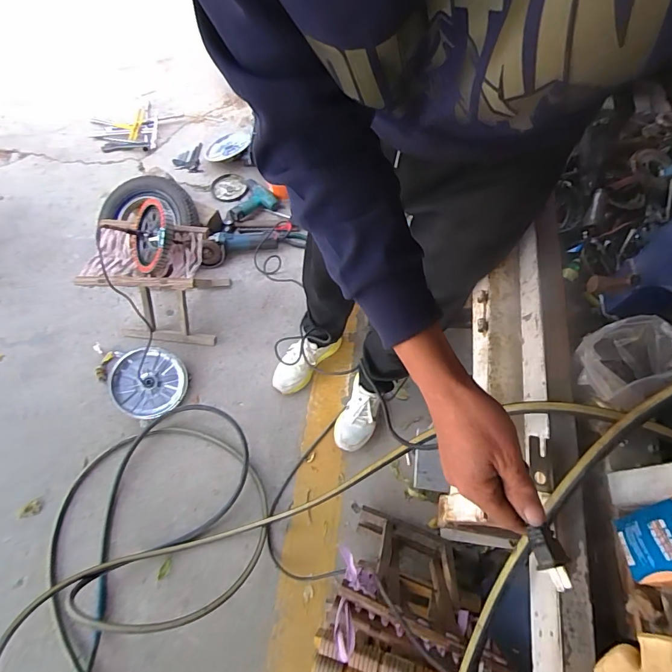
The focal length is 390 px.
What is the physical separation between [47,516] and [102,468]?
0.503ft

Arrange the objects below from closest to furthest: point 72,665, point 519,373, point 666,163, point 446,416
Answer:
point 446,416
point 519,373
point 666,163
point 72,665

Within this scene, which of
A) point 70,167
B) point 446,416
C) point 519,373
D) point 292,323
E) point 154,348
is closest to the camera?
point 446,416

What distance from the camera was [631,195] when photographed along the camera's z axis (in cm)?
72.0

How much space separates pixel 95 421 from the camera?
1.196 meters

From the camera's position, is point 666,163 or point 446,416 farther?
point 666,163

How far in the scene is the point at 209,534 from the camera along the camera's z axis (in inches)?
38.81

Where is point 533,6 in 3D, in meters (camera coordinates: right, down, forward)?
(0.086, -0.144, 0.171)

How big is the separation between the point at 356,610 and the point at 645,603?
457mm

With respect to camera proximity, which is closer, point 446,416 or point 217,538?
point 446,416

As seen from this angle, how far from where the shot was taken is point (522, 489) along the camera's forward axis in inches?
12.26

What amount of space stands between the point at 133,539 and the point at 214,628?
290mm

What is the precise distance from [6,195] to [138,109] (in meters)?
0.704

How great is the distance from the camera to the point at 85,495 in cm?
102.0

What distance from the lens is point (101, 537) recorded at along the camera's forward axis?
38.15 inches

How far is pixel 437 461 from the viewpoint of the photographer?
3.266ft

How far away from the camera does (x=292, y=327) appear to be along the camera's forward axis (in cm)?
131.0

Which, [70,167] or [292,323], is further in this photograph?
[70,167]

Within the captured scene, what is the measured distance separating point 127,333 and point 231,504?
0.671m

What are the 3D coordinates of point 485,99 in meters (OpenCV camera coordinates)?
(0.084, -0.132, 0.218)

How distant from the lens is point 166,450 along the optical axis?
3.564ft

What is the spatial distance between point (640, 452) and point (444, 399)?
0.330 metres

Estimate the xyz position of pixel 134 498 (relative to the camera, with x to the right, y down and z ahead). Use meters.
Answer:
(-0.528, 0.427, 1.026)
